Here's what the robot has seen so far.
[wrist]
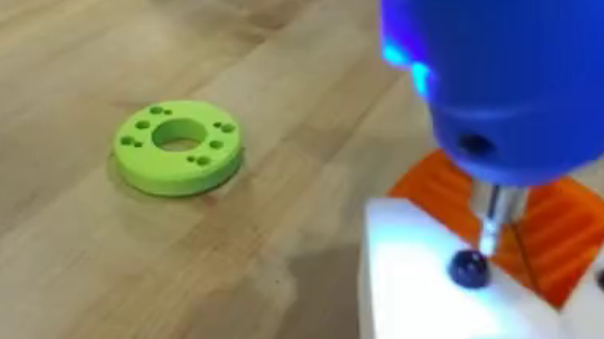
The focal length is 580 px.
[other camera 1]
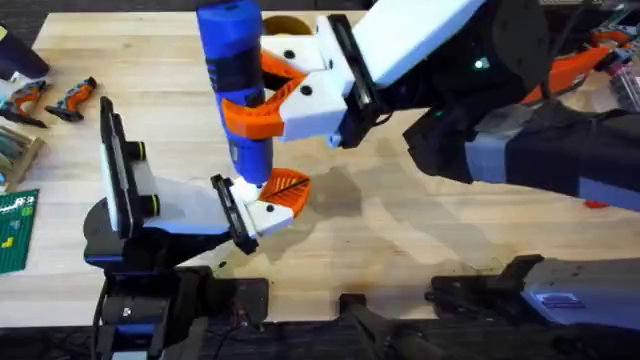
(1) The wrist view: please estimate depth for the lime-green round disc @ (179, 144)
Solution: 435 mm.
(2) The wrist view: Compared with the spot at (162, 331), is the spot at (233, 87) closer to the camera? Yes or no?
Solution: No.
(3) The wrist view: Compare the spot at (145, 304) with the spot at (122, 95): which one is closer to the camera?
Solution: The spot at (145, 304).
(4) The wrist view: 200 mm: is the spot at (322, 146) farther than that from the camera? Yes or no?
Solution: Yes.
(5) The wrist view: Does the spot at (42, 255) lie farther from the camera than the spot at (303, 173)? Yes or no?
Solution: No.
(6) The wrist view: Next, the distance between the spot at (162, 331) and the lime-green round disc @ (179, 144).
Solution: 156 mm.
